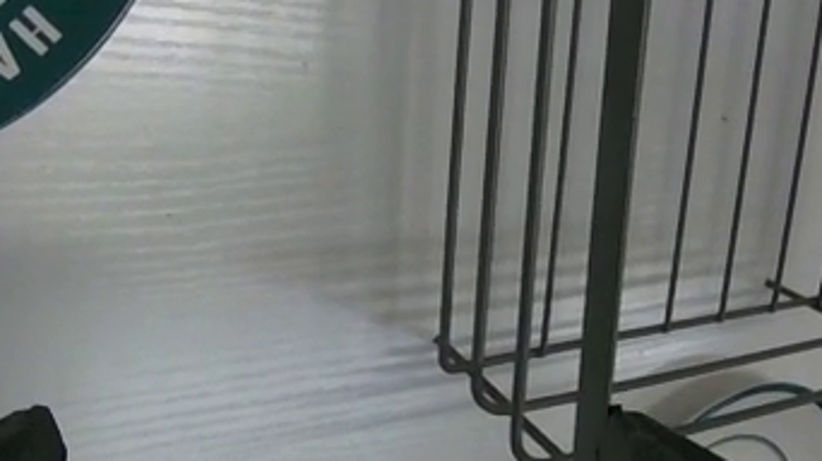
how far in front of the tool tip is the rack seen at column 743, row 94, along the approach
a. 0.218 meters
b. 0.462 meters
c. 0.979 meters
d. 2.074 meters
a. 0.218 meters
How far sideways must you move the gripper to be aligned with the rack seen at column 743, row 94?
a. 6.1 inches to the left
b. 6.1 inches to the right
b. 6.1 inches to the right
